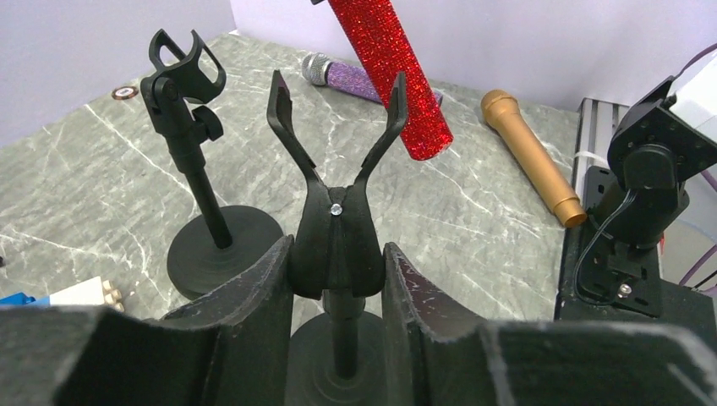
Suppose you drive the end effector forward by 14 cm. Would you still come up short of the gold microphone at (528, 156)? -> yes
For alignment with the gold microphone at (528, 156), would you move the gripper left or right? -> right
